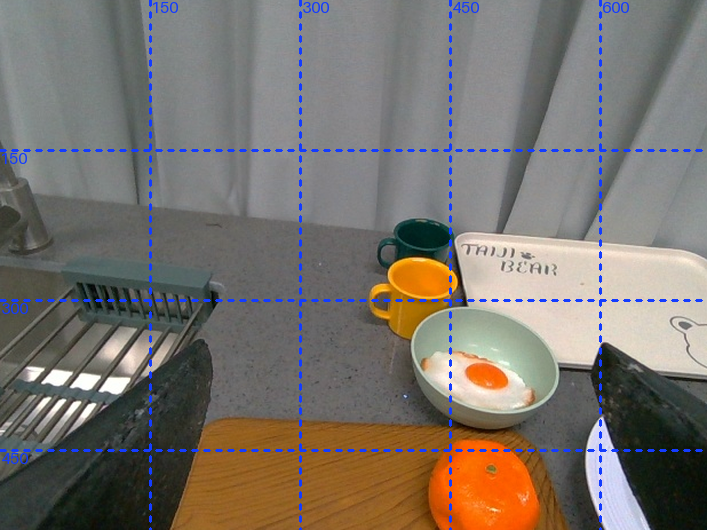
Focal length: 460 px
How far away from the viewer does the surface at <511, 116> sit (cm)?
59
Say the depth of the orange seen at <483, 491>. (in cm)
29
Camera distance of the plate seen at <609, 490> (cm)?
34
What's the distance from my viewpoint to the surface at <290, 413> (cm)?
41
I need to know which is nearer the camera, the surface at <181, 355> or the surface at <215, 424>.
surface at <181, 355>
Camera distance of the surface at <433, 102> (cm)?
61
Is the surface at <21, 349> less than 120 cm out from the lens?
Yes.
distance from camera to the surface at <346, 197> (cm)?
70
